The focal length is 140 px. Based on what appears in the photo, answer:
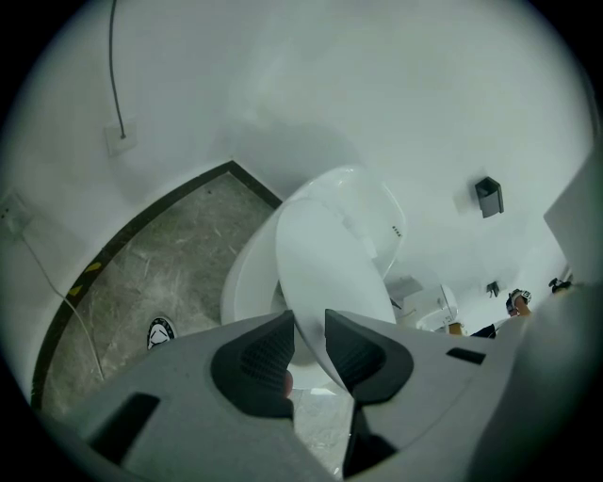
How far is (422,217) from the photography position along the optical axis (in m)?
0.652

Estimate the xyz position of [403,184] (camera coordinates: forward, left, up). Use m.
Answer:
(0.585, -0.464, 0.270)

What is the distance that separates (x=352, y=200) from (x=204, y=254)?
62.9cm

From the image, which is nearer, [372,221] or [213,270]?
[372,221]

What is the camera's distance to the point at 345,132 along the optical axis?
517mm

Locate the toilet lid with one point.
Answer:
(324,274)

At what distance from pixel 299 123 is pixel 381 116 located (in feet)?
1.161

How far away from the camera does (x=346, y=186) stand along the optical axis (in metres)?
0.415

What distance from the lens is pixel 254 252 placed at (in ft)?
0.800

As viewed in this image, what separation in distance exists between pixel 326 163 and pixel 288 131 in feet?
0.782

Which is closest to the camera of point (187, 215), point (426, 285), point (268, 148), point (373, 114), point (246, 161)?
point (373, 114)

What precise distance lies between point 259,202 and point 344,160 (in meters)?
0.559

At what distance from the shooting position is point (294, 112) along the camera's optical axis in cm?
50.7

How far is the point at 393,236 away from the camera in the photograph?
45.2 cm

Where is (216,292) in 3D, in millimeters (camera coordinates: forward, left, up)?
(506, 370, -210)

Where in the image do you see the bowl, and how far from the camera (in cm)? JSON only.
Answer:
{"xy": [242, 283], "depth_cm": 21.4}

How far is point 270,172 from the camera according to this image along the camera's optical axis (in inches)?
29.49

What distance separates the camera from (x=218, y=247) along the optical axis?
59.2cm

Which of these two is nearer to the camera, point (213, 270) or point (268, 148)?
point (213, 270)
